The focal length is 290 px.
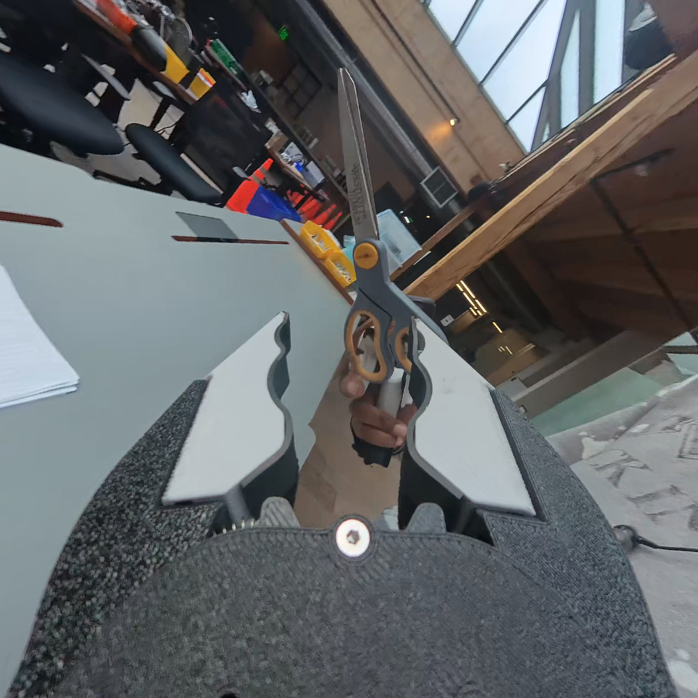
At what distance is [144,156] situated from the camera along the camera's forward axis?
5.349ft

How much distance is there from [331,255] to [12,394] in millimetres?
1625

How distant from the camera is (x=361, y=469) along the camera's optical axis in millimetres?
2150

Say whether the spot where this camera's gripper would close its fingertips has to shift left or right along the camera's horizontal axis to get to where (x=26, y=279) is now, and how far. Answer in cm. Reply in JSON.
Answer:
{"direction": "left", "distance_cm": 42.8}

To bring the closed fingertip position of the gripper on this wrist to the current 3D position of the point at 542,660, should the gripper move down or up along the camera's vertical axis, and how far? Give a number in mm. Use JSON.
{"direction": "down", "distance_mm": 56}

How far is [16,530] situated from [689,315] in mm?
5080

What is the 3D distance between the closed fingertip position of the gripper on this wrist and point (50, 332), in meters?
0.437

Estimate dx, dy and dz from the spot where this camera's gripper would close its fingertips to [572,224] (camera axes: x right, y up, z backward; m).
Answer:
(3.272, 1.804, -4.136)

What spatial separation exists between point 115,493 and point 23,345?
43.1cm

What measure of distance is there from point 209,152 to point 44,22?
34.52 inches

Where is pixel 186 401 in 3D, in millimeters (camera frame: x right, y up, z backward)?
(-47, -15, -85)

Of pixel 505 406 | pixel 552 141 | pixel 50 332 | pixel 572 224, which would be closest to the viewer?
pixel 505 406

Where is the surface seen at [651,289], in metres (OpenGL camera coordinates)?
(3.615, 0.715, -3.502)

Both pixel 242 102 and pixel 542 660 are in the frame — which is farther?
pixel 242 102

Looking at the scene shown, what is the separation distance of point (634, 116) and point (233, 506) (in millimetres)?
2471

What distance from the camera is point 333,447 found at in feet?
6.717

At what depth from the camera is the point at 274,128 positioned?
3.562 metres

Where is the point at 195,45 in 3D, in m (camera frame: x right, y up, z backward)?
(-1.114, 2.205, -2.129)

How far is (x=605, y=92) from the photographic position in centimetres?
380.0

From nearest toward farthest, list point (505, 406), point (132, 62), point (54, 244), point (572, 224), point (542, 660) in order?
point (542, 660) → point (505, 406) → point (54, 244) → point (132, 62) → point (572, 224)

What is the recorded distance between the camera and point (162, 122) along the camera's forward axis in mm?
3423

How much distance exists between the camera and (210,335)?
1.998 ft

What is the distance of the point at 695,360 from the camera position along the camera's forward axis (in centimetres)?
177.7

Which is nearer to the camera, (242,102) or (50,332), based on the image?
(50,332)

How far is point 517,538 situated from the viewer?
5.5 centimetres

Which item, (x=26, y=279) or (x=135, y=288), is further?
(x=135, y=288)

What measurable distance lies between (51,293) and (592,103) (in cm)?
605.3
